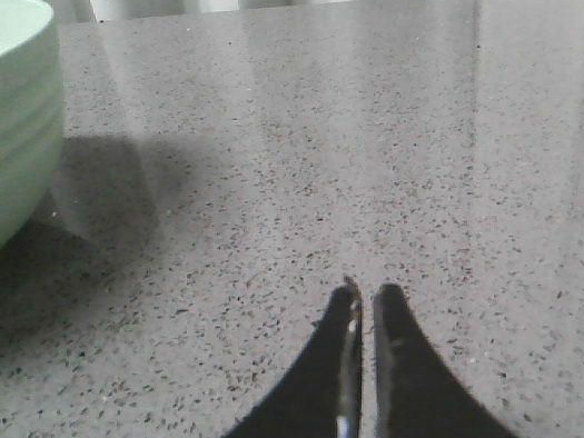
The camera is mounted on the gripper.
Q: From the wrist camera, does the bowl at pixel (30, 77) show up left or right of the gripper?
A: From what I can see, left.
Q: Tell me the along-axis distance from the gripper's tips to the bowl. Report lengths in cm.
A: 9.7 cm along the approach axis.
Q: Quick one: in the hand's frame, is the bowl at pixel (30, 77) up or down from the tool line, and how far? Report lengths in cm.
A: It's 3.6 cm up in the gripper's frame.
